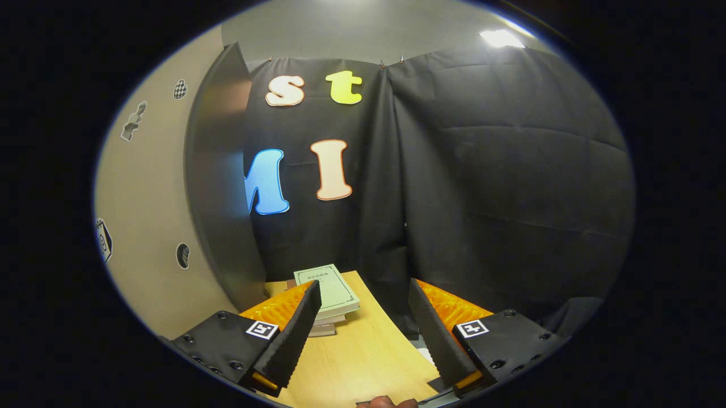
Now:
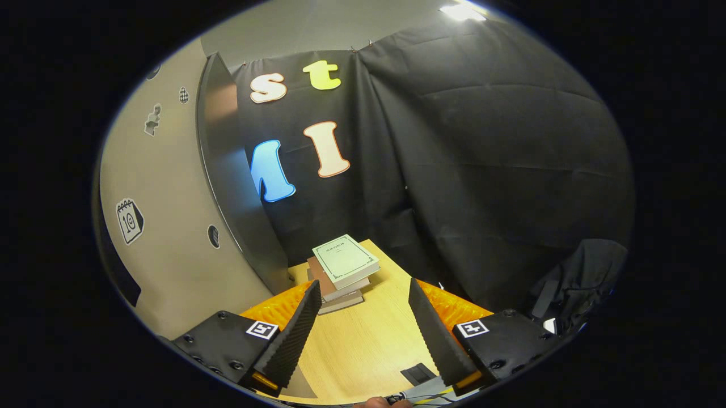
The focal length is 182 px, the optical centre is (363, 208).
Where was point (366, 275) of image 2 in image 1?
[343, 312]
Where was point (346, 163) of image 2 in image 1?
[348, 189]
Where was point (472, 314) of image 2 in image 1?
on the gripper
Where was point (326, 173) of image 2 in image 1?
[326, 195]
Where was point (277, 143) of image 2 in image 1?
[280, 153]
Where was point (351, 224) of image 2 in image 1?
[339, 253]
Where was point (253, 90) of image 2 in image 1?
[269, 91]
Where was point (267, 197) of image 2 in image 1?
[259, 209]
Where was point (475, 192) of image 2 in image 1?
[475, 240]
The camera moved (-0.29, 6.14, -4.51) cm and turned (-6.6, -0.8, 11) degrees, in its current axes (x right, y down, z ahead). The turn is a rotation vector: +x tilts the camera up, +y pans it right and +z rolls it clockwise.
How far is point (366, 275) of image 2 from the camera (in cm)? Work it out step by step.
Same point in image 1: (343, 312)
Lens distortion: too large to triangulate
Estimated depth ≈ 52.1 cm
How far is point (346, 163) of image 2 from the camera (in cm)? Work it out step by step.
Same point in image 1: (348, 189)
Lens distortion: too large to triangulate
Estimated depth ≈ 83.7 cm
